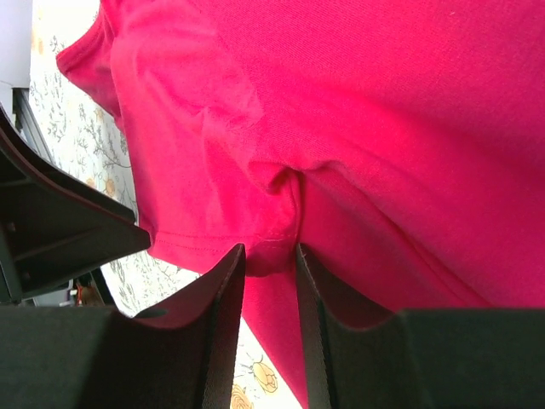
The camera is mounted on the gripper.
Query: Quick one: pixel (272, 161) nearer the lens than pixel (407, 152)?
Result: No
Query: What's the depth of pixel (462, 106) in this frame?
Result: 0.090m
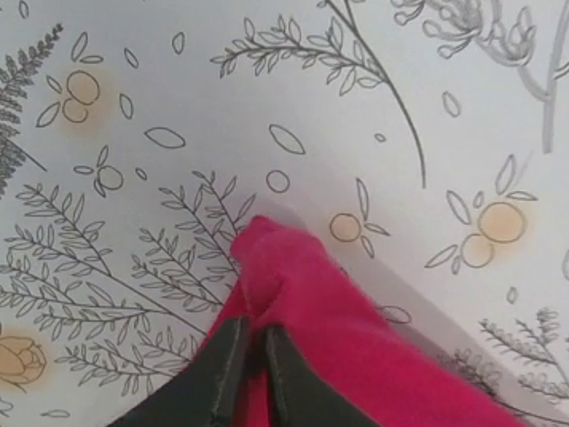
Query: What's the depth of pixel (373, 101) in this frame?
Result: 0.164m
